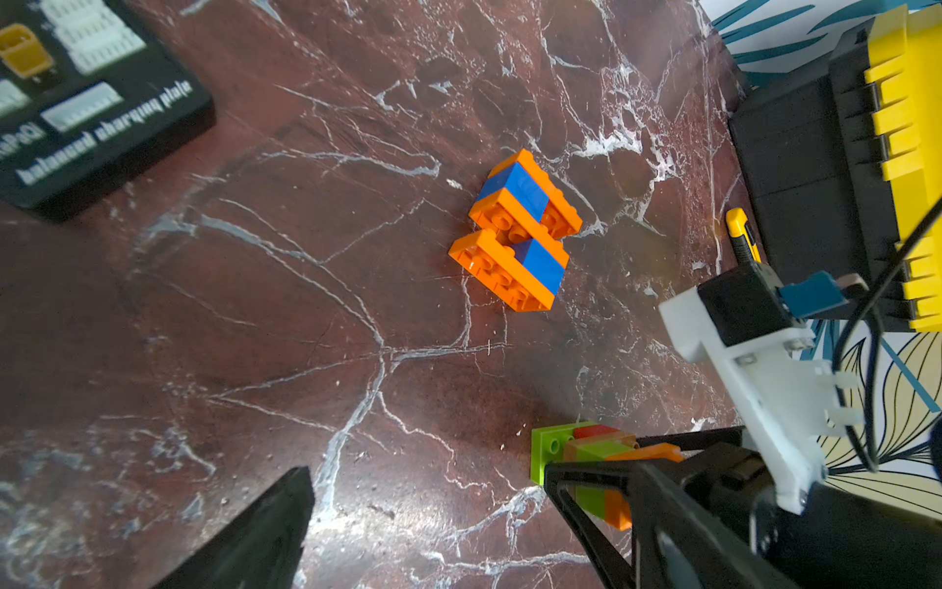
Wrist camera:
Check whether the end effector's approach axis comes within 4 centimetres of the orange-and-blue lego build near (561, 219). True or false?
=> false
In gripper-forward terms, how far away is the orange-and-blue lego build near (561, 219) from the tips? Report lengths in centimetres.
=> 15.4 centimetres
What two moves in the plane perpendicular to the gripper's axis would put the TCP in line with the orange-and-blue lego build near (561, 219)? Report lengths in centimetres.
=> right by 6.1 centimetres, up by 3.0 centimetres
